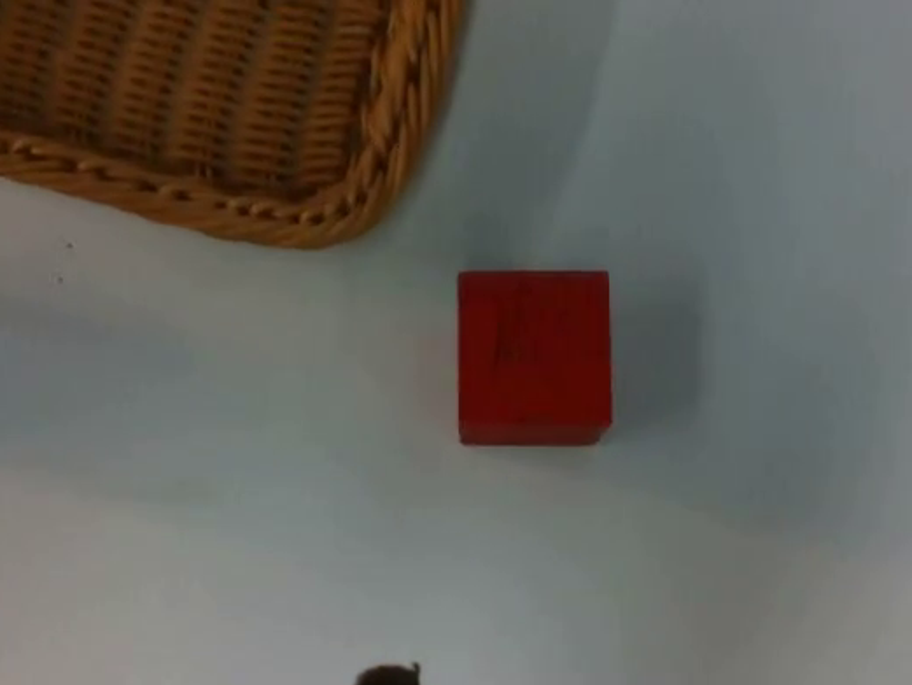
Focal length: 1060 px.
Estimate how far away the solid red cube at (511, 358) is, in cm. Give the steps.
Physical span ≈ 4.7 cm
Opposite edges: (459, 358), (610, 358)
Span in pixels = 610 − 459 = 151 px
Depth = focal length × physical span / span in pixels = 1060 × 4.7 / 151 = 33.0 cm
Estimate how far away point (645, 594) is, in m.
0.371
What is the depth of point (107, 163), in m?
0.332
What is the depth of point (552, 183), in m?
0.395
